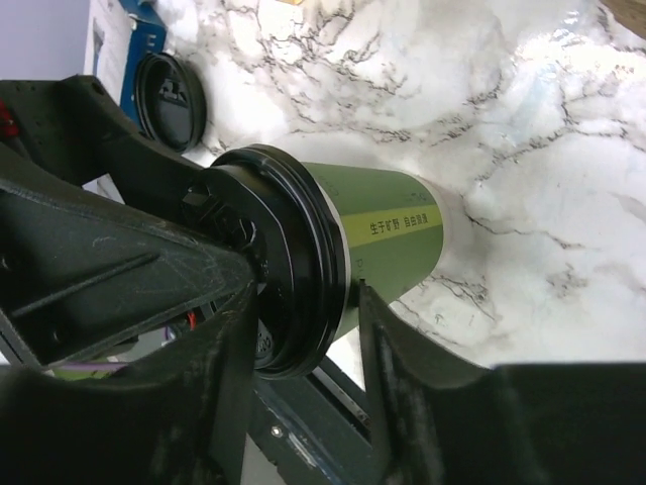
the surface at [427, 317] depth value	23.3 cm
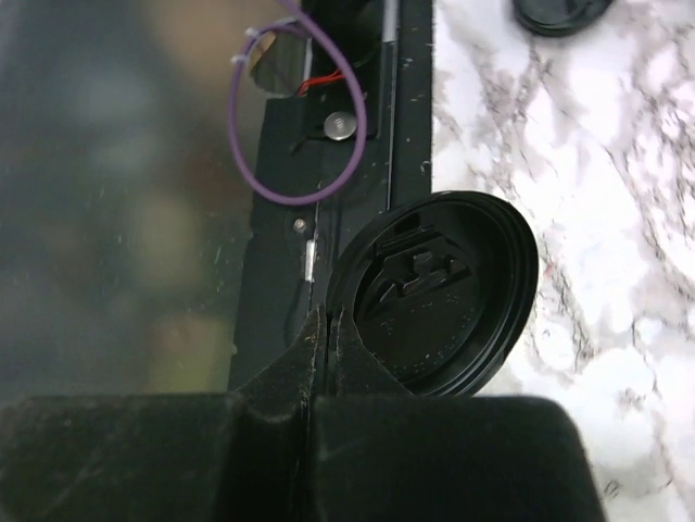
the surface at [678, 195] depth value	32.9 cm
